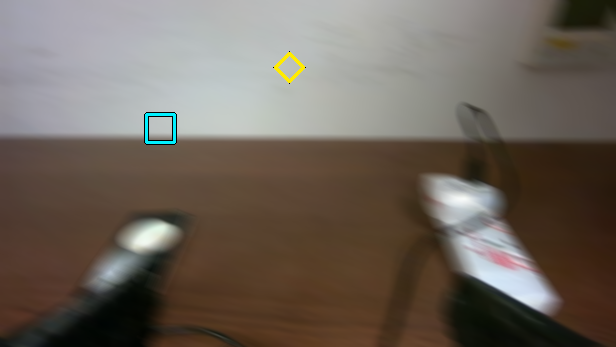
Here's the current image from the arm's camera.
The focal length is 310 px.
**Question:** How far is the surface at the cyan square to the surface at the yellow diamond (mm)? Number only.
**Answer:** 299

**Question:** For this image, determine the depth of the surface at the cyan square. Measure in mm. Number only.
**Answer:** 646

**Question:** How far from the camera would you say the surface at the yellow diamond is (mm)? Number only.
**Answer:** 569

